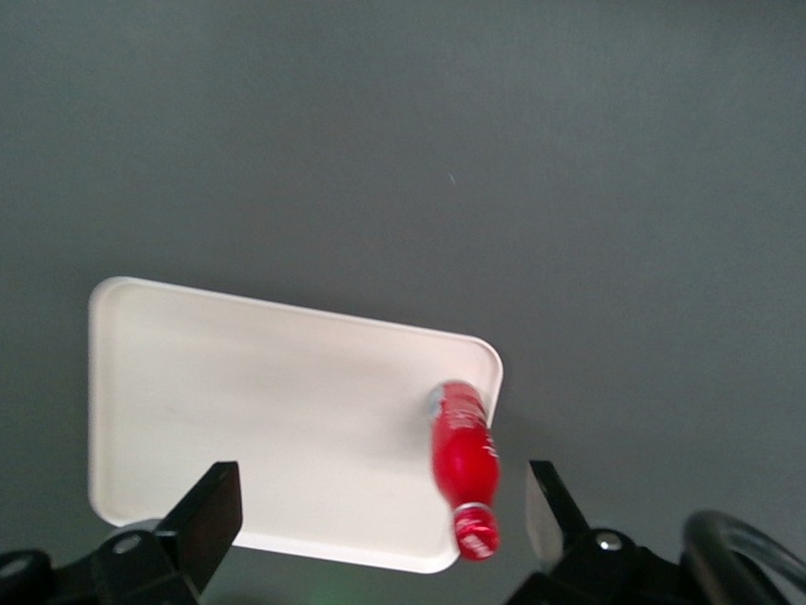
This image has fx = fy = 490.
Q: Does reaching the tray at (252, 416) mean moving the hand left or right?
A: Left.
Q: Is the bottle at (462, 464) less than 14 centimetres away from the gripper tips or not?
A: No.
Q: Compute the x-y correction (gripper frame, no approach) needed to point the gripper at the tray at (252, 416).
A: 14.4 centimetres left; 9.7 centimetres down.
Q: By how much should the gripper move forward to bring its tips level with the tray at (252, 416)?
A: 30.6 centimetres.
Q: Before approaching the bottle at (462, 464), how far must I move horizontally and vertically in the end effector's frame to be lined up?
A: 4.6 centimetres right; 8.3 centimetres down.
